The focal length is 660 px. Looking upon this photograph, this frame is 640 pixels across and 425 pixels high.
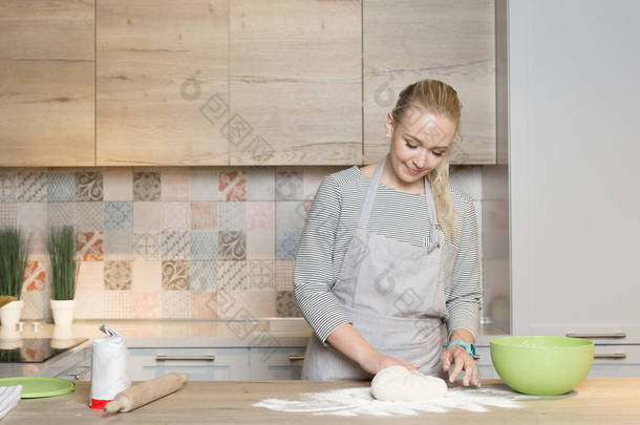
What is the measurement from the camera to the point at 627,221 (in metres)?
2.48

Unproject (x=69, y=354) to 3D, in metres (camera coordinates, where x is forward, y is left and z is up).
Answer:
(2.23, 0.85, -0.48)

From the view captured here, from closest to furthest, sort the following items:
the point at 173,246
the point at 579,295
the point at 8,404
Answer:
the point at 8,404
the point at 579,295
the point at 173,246

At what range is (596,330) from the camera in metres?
2.46

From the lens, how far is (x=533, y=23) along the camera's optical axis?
251cm

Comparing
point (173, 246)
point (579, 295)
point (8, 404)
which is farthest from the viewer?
point (173, 246)

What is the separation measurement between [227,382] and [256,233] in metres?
1.62

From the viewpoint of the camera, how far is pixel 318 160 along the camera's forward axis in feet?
8.56

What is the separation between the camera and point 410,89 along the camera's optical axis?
1.62m

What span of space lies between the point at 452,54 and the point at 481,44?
12cm

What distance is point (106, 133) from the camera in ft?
8.55

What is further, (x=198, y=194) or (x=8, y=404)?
(x=198, y=194)

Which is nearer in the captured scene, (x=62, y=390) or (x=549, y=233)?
(x=62, y=390)

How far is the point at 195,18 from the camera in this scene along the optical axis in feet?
8.52

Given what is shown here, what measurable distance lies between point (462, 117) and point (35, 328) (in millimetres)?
1901

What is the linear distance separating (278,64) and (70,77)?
824mm

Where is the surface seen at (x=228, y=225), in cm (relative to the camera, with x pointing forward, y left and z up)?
(296, 41, -6)

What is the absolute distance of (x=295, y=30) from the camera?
260 centimetres

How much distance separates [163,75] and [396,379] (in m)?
1.80

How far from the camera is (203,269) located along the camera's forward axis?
295cm

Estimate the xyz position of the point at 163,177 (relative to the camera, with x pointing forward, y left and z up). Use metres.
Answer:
(2.95, 0.70, 0.15)

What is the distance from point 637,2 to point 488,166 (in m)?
0.83

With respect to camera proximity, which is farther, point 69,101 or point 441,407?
point 69,101
